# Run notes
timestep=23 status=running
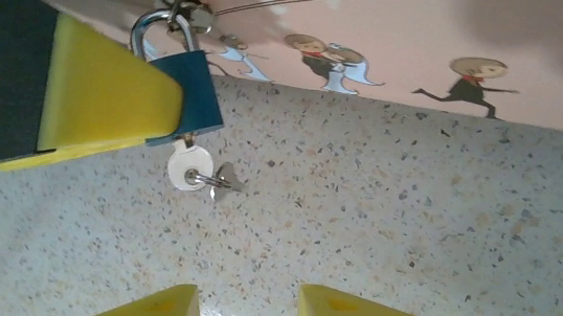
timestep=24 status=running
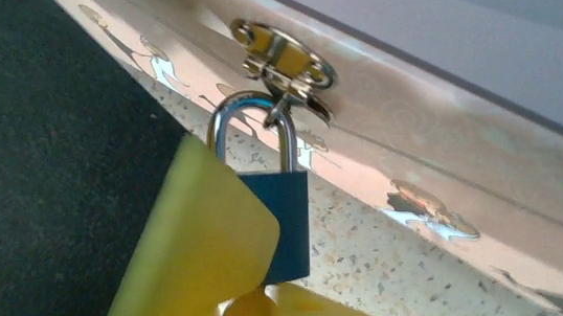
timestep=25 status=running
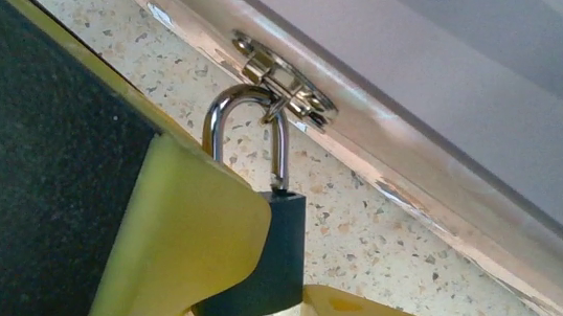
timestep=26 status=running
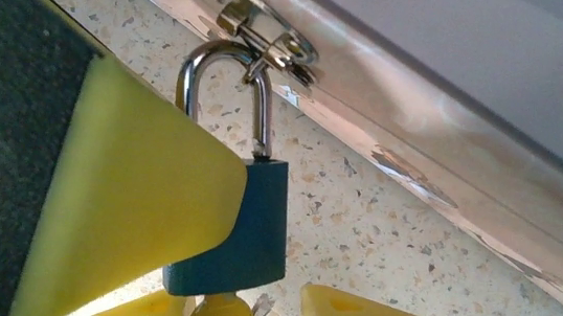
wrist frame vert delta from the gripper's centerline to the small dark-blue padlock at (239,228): up 2.2 centimeters
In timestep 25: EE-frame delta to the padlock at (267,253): right 0.4 centimeters; up 1.4 centimeters; forward 0.1 centimeters
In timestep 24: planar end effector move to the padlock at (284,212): right 0.7 centimeters; up 2.3 centimeters
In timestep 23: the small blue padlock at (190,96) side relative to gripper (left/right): left
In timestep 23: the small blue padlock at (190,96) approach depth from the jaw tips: 4.9 centimeters
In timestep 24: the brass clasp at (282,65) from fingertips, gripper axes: right 0.7 centimeters; up 5.1 centimeters; forward 1.4 centimeters
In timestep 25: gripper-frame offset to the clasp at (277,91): right 0.6 centimeters; up 4.4 centimeters; forward 1.9 centimeters
